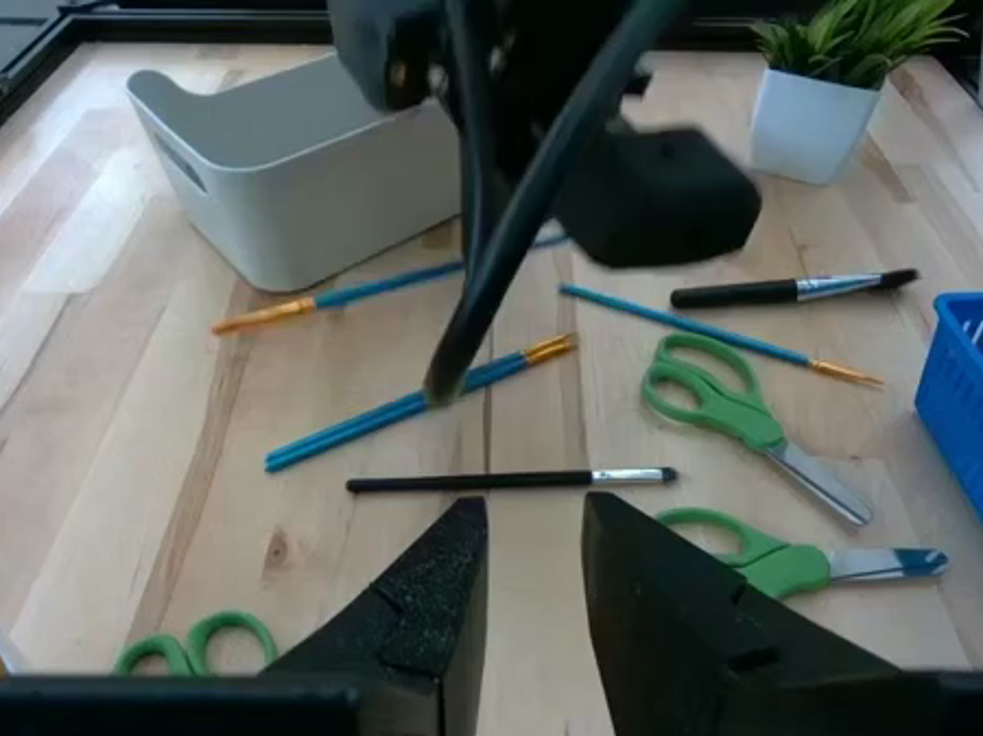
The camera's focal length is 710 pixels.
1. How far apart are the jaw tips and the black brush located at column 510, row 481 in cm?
About 19.3 cm from the black brush located at column 510, row 481.
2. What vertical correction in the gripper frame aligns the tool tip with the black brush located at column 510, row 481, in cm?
The up/down move of the end effector in its own frame that lines it up with the black brush located at column 510, row 481 is 8.0 cm down.
